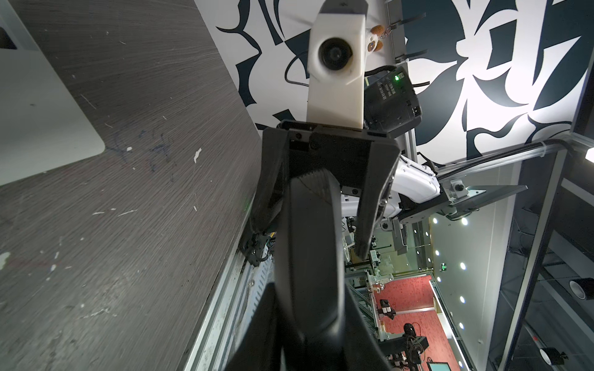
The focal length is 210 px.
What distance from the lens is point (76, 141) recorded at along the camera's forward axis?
19.5cm

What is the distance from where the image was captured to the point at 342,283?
0.199ft

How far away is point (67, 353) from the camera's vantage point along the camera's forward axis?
16.5cm

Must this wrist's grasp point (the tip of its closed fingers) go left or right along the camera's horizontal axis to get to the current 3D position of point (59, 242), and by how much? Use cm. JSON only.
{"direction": "left", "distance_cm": 20.6}

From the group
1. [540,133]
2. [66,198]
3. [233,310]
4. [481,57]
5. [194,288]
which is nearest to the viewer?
[66,198]

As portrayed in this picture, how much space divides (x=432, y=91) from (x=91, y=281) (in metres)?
0.801

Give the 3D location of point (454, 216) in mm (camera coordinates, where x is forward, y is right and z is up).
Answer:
(657, 480, -113)

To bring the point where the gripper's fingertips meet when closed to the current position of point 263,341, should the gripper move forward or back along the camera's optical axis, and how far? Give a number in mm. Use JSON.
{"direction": "back", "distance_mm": 31}

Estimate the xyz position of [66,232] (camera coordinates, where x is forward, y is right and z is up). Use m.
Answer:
(0.181, -0.207, -0.045)

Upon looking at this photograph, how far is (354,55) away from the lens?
12.5 cm

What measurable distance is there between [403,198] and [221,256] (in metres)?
0.387

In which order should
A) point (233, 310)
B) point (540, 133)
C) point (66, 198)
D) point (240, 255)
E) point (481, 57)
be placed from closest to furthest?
point (66, 198)
point (233, 310)
point (240, 255)
point (481, 57)
point (540, 133)

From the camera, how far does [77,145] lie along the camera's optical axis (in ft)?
0.640

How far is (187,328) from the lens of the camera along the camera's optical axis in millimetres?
265

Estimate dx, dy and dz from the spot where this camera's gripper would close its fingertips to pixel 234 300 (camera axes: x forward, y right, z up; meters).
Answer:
(0.259, -0.117, -0.146)

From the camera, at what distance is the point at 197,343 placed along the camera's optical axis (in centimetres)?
27.1

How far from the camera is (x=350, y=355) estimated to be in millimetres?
60

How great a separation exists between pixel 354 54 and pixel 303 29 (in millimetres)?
544

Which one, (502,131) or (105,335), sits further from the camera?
(502,131)

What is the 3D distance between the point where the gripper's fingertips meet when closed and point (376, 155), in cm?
9.2

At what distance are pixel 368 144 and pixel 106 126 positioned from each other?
11.19 inches

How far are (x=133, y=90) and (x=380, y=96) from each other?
314 mm

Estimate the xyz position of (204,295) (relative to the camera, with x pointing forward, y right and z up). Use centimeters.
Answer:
(30.2, -14.3, -16.0)

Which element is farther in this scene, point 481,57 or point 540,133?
point 540,133

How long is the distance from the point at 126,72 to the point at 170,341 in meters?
0.320

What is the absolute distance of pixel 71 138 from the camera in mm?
192

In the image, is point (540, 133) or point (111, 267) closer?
point (111, 267)
